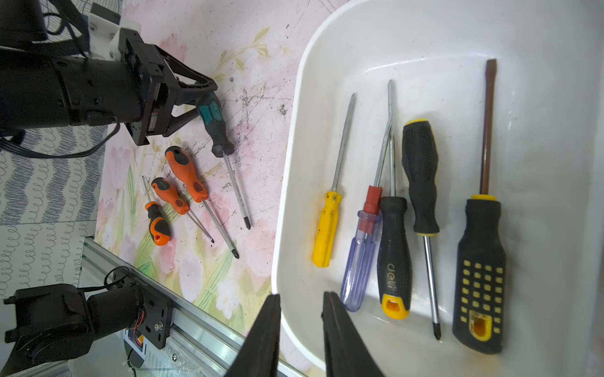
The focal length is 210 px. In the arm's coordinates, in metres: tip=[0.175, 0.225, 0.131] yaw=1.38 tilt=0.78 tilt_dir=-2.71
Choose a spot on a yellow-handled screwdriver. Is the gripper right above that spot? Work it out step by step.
Yellow-handled screwdriver: at (328, 221)
Where the gripper would land: (359, 263)
Gap right in the picture ≈ -0.028 m
Gap up in the picture ≈ 0.033 m
Picture right, in the arm's axes = (cos(yaw), sin(yaw)) = (cos(1.38), sin(1.38)) = (0.190, 0.982)
Picture up, in the arm's axes = (-sin(yaw), cos(yaw)) = (-0.982, 0.190)
Move = gap right × picture right + gap up × picture up = -0.028 × (0.190, 0.982) + 0.033 × (-0.982, 0.190) = (-0.038, -0.021) m
New position = tip + move = (0.175, 0.225) + (-0.038, -0.021) = (0.137, 0.204) m
Length of the move = √((-0.038)² + (-0.021)²) = 0.043 m
Lined up (within 0.02 m)? 0.043 ≥ 0.02, so no
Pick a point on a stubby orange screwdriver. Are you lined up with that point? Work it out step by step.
Stubby orange screwdriver: at (164, 189)
Where the gripper would land: (359, 263)
Gap right in the picture ≈ -0.307 m
Gap up in the picture ≈ 0.076 m
Picture right, in the arm's axes = (cos(yaw), sin(yaw)) = (cos(1.38), sin(1.38)) = (0.190, 0.982)
Picture up, in the arm's axes = (-sin(yaw), cos(yaw)) = (-0.982, 0.190)
Move = gap right × picture right + gap up × picture up = -0.307 × (0.190, 0.982) + 0.076 × (-0.982, 0.190) = (-0.133, -0.287) m
New position = tip + move = (0.175, 0.225) + (-0.133, -0.287) = (0.042, -0.062) m
Length of the move = √((-0.133)² + (-0.287)²) = 0.316 m
Lined up (within 0.02 m)? 0.316 ≥ 0.02, so no
